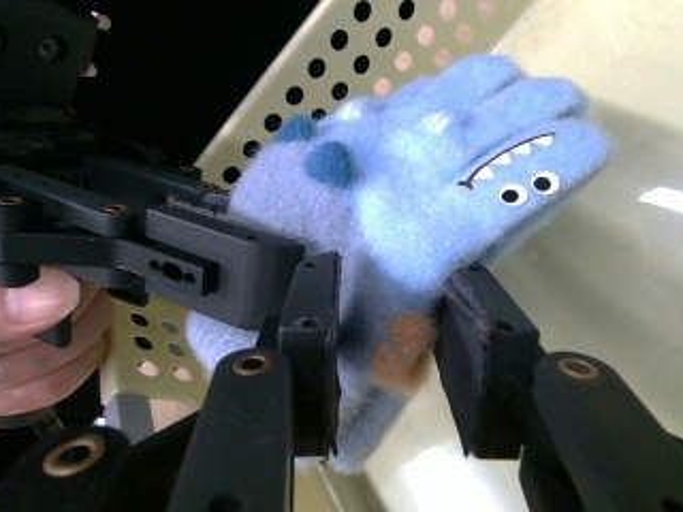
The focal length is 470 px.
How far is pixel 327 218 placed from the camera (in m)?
0.119

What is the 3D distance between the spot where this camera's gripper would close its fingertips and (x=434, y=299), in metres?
0.014

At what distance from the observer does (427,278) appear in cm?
10.8

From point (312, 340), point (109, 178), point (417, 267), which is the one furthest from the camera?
point (109, 178)

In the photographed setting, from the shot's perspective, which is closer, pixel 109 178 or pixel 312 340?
pixel 312 340

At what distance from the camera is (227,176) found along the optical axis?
21.3cm

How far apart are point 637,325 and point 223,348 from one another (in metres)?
0.129

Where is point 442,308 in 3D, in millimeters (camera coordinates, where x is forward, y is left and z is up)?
(108, -24, -12)

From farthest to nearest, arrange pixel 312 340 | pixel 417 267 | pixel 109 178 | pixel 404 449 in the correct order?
pixel 404 449
pixel 109 178
pixel 417 267
pixel 312 340

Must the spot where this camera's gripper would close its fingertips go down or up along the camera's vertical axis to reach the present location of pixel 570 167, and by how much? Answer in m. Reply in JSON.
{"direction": "up", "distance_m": 0.027}

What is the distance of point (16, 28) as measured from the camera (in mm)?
144

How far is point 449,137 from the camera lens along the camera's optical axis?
0.119m

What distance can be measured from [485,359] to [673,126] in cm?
14.9

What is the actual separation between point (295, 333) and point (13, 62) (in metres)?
0.146

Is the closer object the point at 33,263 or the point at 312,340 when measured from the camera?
the point at 312,340

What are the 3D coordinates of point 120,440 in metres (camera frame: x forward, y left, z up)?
(0.058, 0.028, -0.023)

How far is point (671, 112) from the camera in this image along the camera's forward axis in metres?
0.167

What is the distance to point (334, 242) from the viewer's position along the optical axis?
0.118 metres

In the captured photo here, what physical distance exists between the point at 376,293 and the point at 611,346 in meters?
0.090

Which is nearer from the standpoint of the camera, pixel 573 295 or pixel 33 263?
pixel 33 263

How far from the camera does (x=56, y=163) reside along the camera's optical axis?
15.0 centimetres

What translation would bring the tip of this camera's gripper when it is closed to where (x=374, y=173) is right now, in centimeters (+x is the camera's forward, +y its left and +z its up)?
(0.8, 0.0, 2.8)

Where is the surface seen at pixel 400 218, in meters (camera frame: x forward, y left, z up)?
(0.112, -0.014, 0.009)

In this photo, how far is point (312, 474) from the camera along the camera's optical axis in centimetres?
20.3

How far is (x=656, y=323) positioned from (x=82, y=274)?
0.168 metres

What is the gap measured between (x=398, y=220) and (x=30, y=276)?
0.298 ft

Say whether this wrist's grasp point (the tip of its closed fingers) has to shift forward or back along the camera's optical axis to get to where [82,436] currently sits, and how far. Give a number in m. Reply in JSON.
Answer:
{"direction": "back", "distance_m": 0.053}
